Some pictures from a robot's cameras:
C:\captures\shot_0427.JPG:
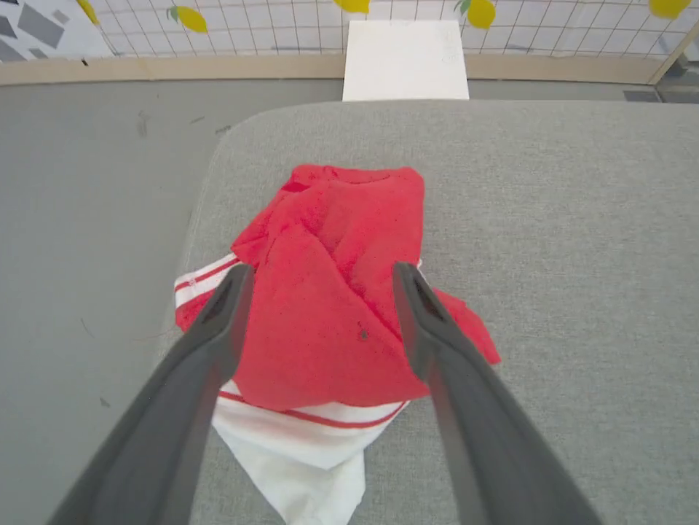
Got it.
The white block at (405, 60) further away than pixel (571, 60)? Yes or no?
no
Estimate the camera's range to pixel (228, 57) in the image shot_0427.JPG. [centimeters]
78 centimetres
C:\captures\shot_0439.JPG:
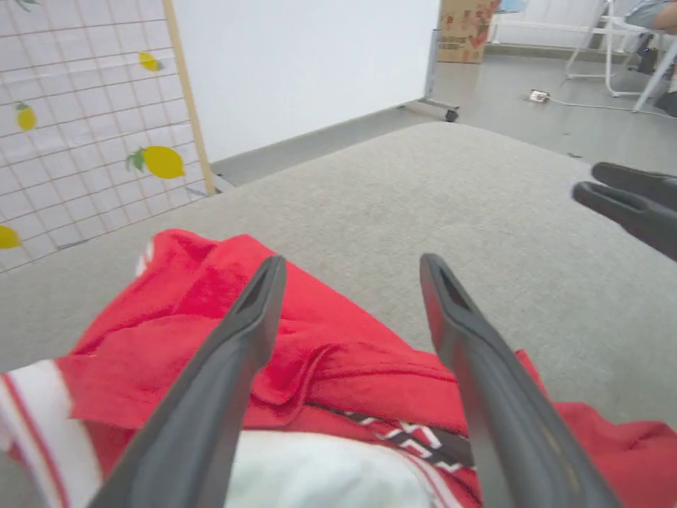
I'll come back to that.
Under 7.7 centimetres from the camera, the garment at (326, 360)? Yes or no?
no
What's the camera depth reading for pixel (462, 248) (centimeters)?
32 centimetres
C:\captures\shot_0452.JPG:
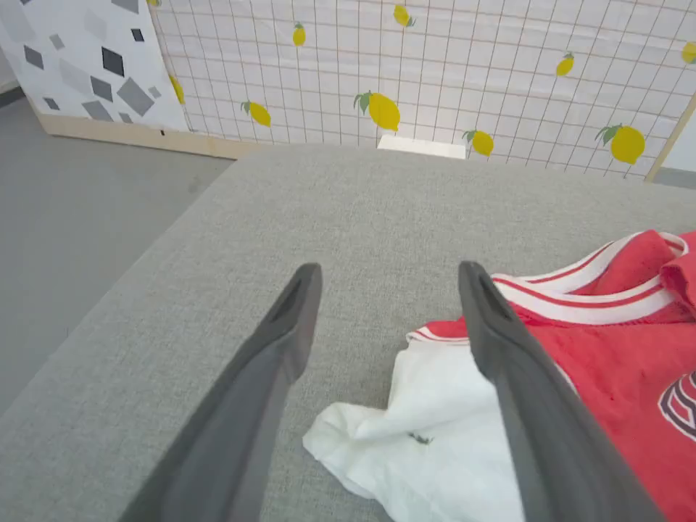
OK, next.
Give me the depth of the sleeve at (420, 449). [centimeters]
17 centimetres
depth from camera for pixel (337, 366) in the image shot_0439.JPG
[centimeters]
19 centimetres
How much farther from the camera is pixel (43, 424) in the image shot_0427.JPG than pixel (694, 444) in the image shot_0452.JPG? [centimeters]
39 centimetres
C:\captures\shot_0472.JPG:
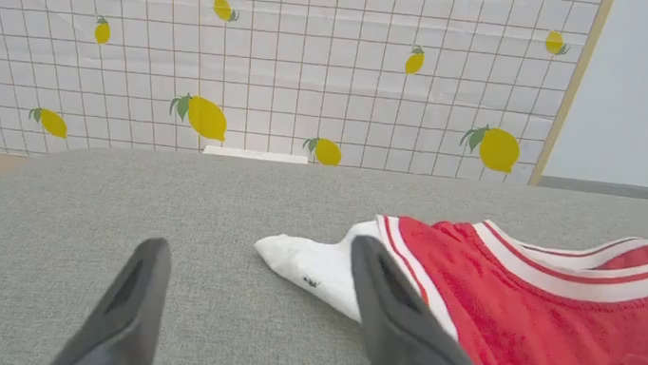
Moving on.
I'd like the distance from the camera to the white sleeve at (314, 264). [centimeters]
27 centimetres
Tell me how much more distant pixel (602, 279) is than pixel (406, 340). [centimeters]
21 centimetres
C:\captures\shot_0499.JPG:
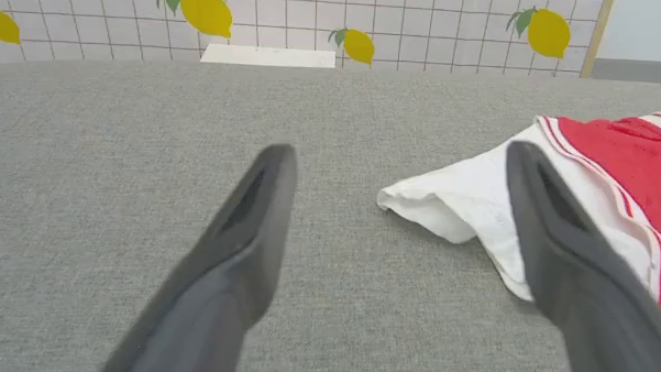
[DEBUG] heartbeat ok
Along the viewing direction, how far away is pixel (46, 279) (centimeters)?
24 centimetres
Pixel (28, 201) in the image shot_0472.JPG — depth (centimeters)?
34 centimetres
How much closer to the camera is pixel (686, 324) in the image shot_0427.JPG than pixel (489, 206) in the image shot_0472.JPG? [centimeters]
18 centimetres
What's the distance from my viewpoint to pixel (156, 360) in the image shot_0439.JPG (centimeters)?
18 centimetres
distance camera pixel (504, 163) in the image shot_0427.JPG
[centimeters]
29 centimetres
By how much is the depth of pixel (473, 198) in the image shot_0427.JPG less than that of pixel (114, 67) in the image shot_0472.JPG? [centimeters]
60 centimetres
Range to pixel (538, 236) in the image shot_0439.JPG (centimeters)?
35 centimetres
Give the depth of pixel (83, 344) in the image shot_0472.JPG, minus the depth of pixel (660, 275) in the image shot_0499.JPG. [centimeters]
-15 centimetres
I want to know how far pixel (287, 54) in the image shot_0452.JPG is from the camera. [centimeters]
82 centimetres
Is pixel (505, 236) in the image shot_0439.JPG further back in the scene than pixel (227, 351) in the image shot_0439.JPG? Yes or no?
yes
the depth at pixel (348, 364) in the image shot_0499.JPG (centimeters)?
21 centimetres
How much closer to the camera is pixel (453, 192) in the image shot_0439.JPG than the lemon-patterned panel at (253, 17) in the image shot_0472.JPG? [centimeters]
44 centimetres
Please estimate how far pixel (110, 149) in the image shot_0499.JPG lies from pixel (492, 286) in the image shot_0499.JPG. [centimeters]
22 centimetres
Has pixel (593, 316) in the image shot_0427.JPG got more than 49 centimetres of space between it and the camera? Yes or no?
no
